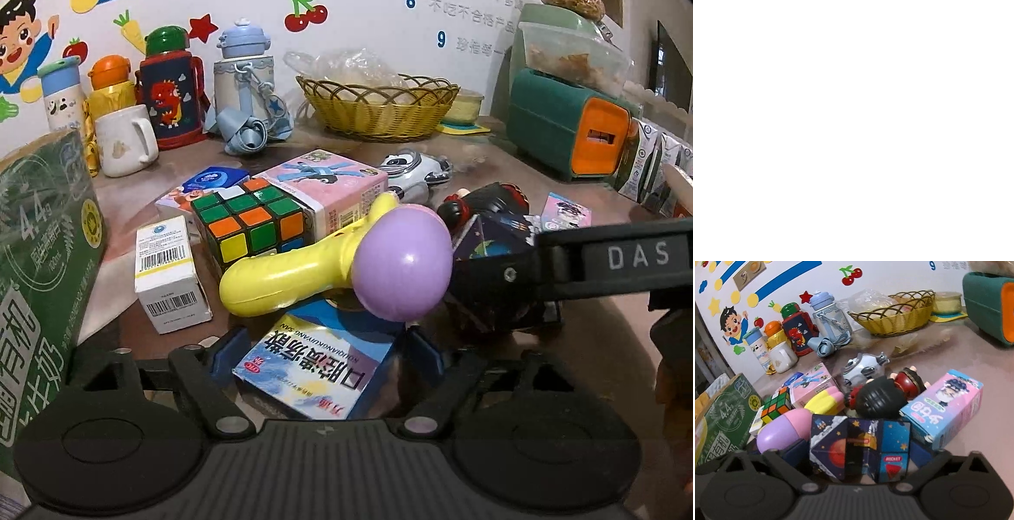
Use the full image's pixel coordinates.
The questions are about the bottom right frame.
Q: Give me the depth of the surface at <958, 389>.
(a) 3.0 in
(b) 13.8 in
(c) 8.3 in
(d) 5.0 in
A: (d) 5.0 in
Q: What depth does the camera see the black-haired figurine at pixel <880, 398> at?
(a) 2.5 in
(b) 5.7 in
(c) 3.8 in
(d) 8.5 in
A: (b) 5.7 in
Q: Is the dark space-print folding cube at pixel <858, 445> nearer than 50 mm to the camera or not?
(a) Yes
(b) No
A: (b) No
